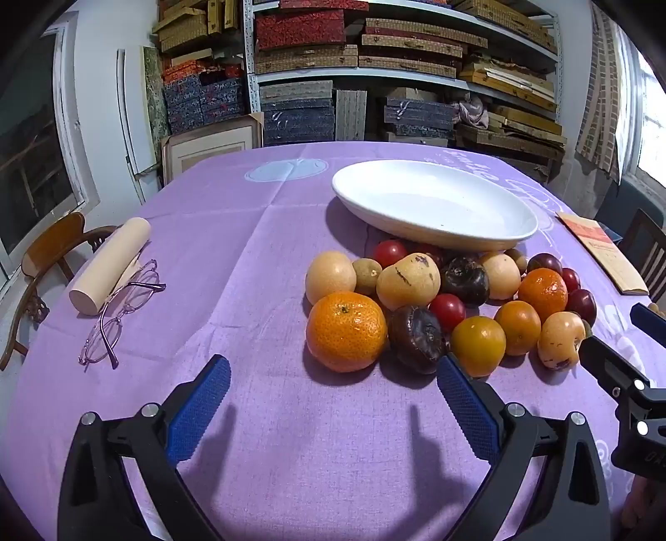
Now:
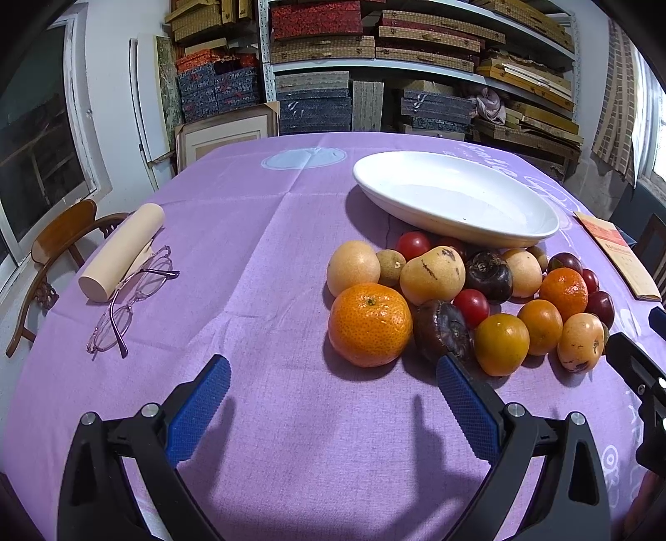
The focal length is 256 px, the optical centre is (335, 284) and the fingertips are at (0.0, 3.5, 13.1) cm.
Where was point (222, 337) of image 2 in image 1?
[207, 347]
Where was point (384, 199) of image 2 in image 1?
[361, 209]
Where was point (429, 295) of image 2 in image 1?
[403, 301]
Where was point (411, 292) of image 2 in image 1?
[387, 298]
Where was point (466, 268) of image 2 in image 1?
[442, 273]
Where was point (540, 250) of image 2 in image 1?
[519, 252]
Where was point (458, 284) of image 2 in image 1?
[433, 289]
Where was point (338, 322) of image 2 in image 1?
[313, 330]
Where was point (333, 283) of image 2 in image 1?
[310, 293]
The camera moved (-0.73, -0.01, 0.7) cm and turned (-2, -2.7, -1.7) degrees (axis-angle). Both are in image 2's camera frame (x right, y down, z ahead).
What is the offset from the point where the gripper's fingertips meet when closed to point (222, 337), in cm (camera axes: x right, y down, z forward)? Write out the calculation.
In image 1: (207, 347)
Lens distortion: too large to triangulate
Depth ≈ 16.4 cm
Right of the camera ≈ -7.9 cm
Down from the camera ≈ 3.7 cm
From the fingertips = (right, down, depth) − fingertips = (-7.9, 3.7, 16.4) − (0.0, 3.5, 13.1) = (-7.9, 0.2, 3.3) cm
Is that point where the fingertips would close? no
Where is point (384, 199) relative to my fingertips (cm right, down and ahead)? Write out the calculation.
In image 1: (361, 209)
Lens distortion: small
Without the rotation = (361, 209) rotated by (2, 2.7, 1.7) degrees = (376, 200)
Shift in x = 376 − 384 = -8 px, too small to triangulate
Depth ≈ 21.3 cm
Right of the camera ≈ 4.3 cm
Down from the camera ≈ -7.5 cm
From the fingertips = (right, down, depth) − fingertips = (4.3, -7.5, 21.3) − (0.0, 3.5, 13.1) = (4.3, -11.0, 8.2) cm
Is that point where the fingertips would close? no
